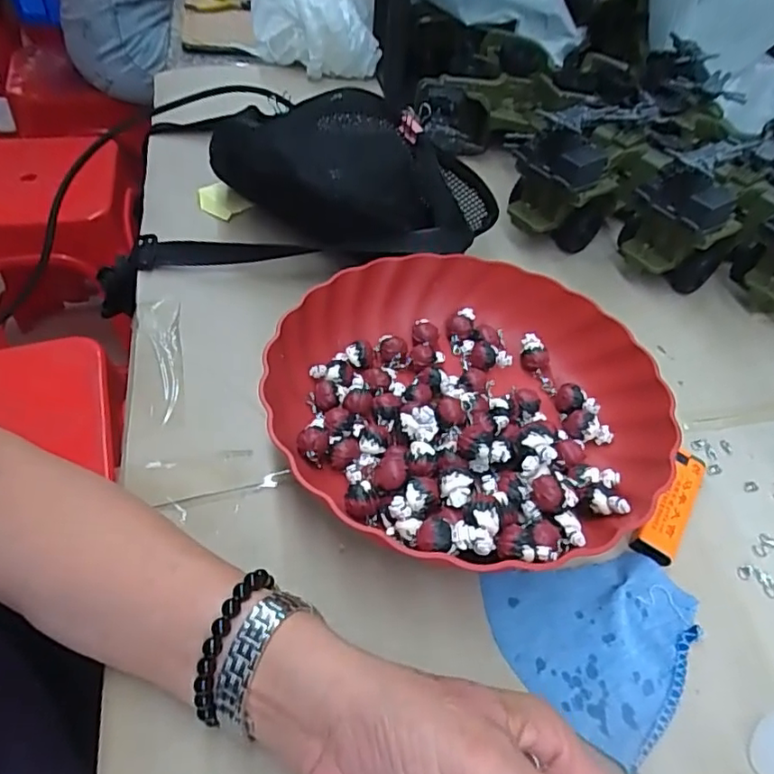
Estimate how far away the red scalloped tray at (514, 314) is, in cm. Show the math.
Edges: (258, 396), (674, 398)
Physical size ≈ 26.8 cm
Size in pixels = √((674 - 258)² + (398 - 396)²) = 416 px
Focal length ≈ 570 px
Distance = focal length · physical size / size in pixels = 570 · 26.8 / 416 = 36.7 cm
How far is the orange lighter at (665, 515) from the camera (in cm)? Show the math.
Edges: (700, 460), (648, 557)
Physical size ≈ 6.7 cm
Size in pixels = √((700 - 648)² + (557 - 460)²) = 110 px
Distance = focal length · physical size / size in pixels = 570 · 6.7 / 110 = 34.7 cm
